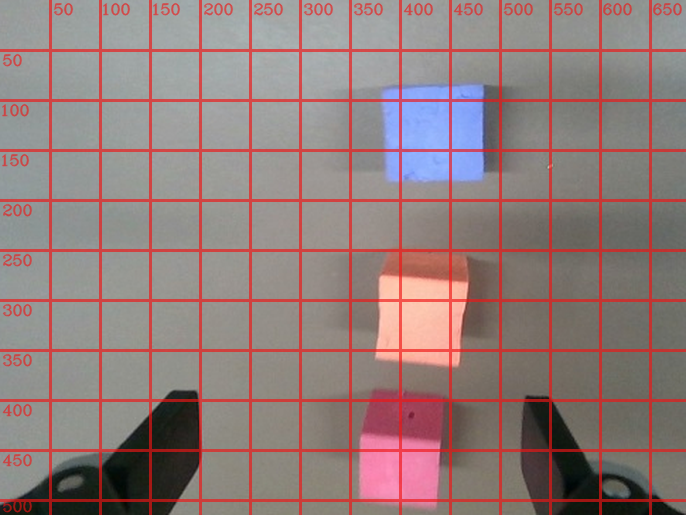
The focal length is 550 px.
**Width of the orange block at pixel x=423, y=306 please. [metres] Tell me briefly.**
0.059 m or so.

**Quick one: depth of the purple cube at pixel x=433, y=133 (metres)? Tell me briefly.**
Roughly 0.340 m.

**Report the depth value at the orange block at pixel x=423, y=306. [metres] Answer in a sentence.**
It's 0.371 m away.

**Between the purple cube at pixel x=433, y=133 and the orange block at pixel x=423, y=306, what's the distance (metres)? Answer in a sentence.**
My estimate is 0.116 m.

